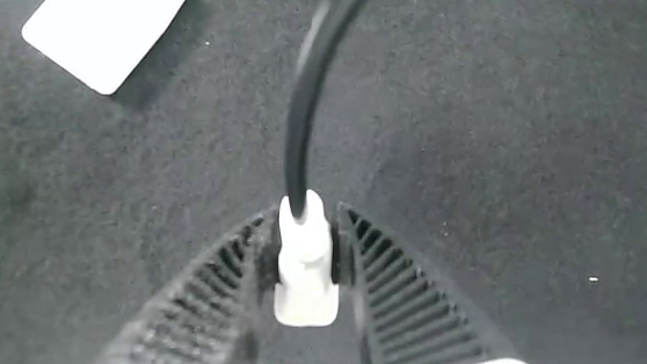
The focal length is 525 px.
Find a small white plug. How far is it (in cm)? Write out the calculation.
Location: (304, 273)
Edges: (278, 258), (331, 258)
Size in the image = 331 − 278 = 53 px
Actual size ≈ 1.2 cm
Distance from the camera = focal length × actual size ÷ size in the image = 525 × 1.2 ÷ 53 = 11.9 cm
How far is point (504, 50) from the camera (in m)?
0.189
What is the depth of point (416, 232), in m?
0.179
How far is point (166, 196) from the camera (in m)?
0.181
